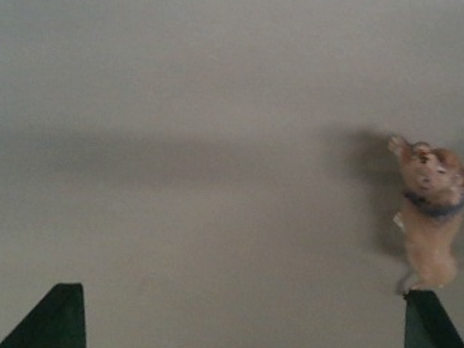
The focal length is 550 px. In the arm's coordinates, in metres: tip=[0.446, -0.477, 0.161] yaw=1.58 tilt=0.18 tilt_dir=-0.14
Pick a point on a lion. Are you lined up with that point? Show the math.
Lion: pixel (433, 212)
Spot straight below the gripper: (270, 146)
Gap right in the picture ≈ 0.085 m
Gap up in the picture ≈ -0.018 m
Picture right, in the arm's axes = (cos(yaw), sin(yaw)) = (cos(1.58), sin(1.58)) = (-0.009, 1.000)
Picture up, in the arm's axes = (-sin(yaw), cos(yaw)) = (-1.000, -0.009)
Move = gap right × picture right + gap up × picture up = 0.085 × (-0.009, 1.000) + (-0.018) × (-1.000, -0.009) = (0.017, 0.085) m
New position = tip + move = (0.446, -0.477) + (0.017, 0.085) = (0.463, -0.392) m
Distance to move = √(0.017² + 0.085²) = 0.087 m
Lined up (within 0.02 m)? 0.087 ≥ 0.02, so no
